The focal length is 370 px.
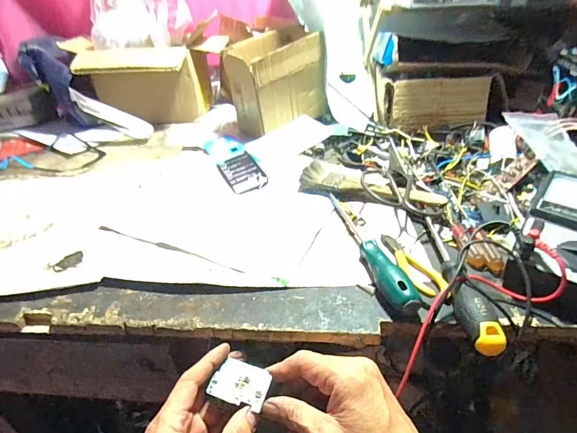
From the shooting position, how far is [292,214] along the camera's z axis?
0.487m

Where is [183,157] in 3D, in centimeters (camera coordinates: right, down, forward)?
(-18.3, -10.3, 63.3)

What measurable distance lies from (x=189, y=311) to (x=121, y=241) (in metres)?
0.160

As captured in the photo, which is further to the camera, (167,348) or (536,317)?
(167,348)

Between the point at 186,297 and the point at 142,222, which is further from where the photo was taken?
the point at 142,222

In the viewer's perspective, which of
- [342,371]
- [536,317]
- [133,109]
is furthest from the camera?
[133,109]

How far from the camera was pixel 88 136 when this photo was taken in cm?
68.2

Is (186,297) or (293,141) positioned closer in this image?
(186,297)

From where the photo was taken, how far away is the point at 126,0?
683 mm

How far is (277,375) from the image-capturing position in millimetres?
329

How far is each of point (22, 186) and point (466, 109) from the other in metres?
0.736

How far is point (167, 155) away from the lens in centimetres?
64.4

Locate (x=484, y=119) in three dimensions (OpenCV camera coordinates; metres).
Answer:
(0.298, -0.149, 0.583)

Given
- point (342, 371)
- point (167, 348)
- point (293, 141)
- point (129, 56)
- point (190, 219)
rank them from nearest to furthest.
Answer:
point (342, 371)
point (167, 348)
point (190, 219)
point (293, 141)
point (129, 56)

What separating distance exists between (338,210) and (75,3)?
28.15 inches

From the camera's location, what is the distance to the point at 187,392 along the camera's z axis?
11.81 inches

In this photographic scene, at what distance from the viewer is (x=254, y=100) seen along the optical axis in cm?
60.1

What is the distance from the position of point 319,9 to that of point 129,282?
0.658 metres

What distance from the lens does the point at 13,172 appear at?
24.93 inches

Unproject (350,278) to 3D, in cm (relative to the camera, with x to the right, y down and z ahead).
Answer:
(6.5, 6.5, 39.2)

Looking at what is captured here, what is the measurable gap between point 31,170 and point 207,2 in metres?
0.490

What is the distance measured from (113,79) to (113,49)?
62mm

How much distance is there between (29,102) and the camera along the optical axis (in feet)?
2.478
